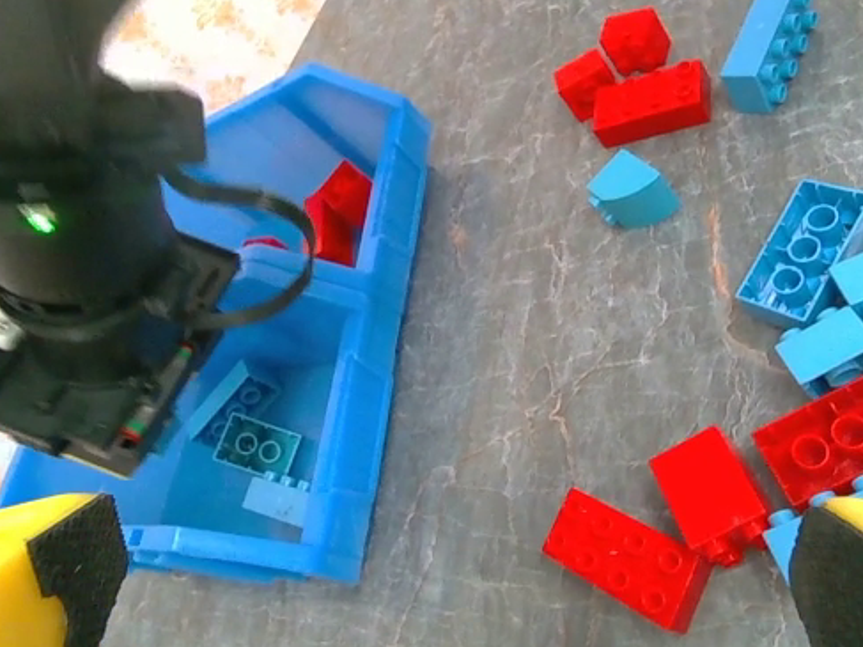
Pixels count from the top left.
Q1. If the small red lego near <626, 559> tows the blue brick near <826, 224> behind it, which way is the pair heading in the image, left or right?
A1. left

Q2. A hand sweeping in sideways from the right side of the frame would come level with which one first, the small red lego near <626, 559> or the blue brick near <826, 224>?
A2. the blue brick

